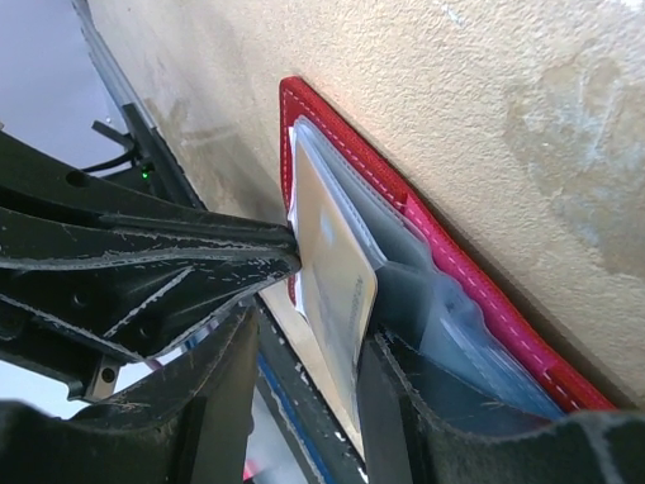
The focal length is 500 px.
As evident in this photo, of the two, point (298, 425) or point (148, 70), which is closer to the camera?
point (298, 425)

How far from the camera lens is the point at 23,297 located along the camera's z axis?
16.2 cm

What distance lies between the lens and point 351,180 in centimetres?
12.2

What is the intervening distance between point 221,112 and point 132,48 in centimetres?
18.5

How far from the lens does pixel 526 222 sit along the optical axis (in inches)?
3.30

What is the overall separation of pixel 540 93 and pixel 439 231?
0.117 ft

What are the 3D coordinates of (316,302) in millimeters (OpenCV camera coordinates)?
(-2, 20, 163)

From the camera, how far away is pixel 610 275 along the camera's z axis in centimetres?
7.3

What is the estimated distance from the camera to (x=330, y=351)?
0.167 metres

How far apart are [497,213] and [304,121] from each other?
0.063 meters

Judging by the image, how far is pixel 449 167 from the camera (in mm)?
96

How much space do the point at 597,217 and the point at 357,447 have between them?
175mm

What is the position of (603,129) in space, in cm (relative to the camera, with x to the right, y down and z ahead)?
(3.7, -1.5, 6.6)

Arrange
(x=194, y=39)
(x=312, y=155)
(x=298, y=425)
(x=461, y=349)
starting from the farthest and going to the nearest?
(x=298, y=425)
(x=194, y=39)
(x=312, y=155)
(x=461, y=349)

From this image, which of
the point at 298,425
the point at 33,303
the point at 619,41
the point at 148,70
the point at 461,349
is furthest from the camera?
the point at 148,70

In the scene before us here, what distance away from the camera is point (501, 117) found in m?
0.081

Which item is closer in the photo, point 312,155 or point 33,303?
point 312,155

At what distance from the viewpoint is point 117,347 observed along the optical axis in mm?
187

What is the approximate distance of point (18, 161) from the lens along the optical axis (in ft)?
0.540

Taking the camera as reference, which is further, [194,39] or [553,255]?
[194,39]

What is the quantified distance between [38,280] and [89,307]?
20 mm

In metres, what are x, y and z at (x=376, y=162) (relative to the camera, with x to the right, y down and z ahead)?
(0.012, -0.018, 0.114)

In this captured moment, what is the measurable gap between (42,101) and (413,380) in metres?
0.636
